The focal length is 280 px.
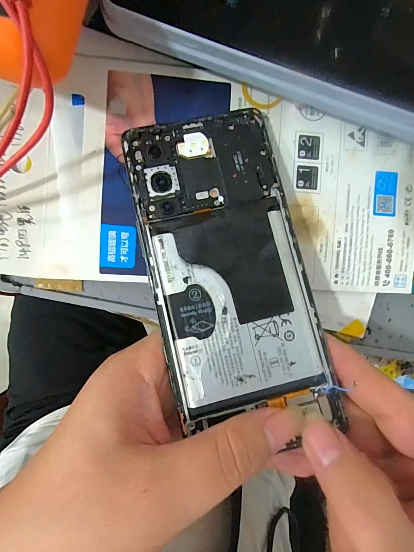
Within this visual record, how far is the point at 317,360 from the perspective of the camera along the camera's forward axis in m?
0.131

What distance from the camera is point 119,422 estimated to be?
10.8 cm

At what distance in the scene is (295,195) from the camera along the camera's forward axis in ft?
0.513

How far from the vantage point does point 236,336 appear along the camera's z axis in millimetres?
130

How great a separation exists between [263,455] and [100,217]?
0.130 m

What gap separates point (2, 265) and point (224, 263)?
0.366 feet

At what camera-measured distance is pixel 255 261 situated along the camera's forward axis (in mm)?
135

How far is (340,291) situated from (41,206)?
16.9 cm

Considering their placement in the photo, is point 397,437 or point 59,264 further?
point 59,264

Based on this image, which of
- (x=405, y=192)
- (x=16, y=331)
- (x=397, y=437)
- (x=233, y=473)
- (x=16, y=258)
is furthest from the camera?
(x=16, y=331)

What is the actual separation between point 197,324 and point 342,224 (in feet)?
0.330

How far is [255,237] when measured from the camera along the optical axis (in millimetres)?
135

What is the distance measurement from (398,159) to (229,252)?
11.7 cm

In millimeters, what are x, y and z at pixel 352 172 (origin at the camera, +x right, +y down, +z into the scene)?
(82, -58, 159)

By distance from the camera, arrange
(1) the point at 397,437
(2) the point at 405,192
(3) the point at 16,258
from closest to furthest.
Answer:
(1) the point at 397,437
(3) the point at 16,258
(2) the point at 405,192

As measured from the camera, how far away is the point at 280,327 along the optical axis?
13.2 centimetres

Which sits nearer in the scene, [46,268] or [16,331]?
[46,268]

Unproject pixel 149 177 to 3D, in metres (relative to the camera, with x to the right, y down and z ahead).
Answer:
(-0.028, -0.048, 0.137)

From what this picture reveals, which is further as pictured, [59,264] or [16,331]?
[16,331]

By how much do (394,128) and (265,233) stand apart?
8.7 cm

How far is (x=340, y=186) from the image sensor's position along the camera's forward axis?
0.159 metres

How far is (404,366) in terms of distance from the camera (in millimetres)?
182

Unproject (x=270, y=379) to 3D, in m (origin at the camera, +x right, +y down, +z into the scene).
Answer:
(0.029, 0.047, 0.128)
